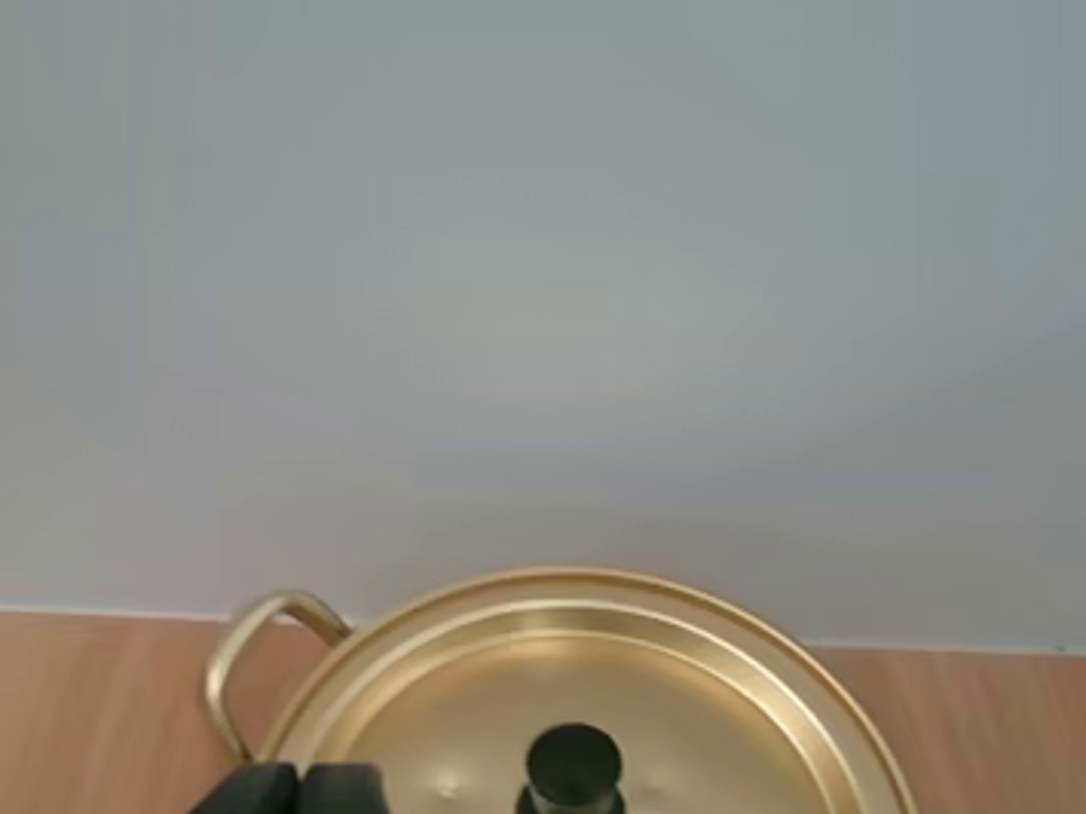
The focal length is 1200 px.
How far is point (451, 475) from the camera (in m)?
0.39
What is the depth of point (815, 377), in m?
0.34
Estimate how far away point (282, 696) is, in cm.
42.9
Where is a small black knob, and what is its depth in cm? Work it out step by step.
Location: (573, 803)
Edges: (524, 792), (619, 792)
Size in the image = 619 - 524 = 95 px
Actual size ≈ 2.2 cm
Distance from the camera = focal length * actual size / size in the image = 1200 * 2.2 / 95 = 27.8 cm
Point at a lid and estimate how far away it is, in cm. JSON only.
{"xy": [653, 812], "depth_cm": 30.3}
